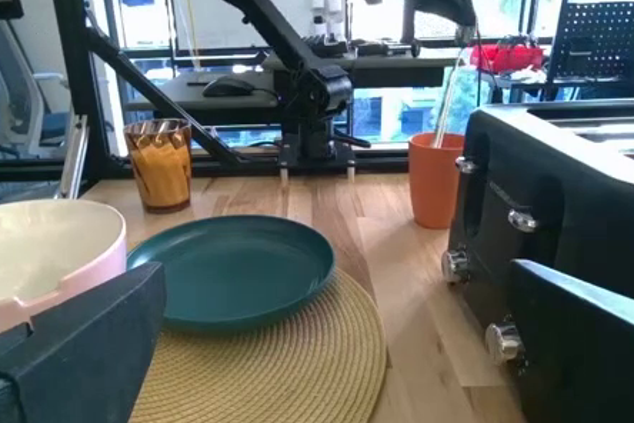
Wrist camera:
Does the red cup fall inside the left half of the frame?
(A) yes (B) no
B
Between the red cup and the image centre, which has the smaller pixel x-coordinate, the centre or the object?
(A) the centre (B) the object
A
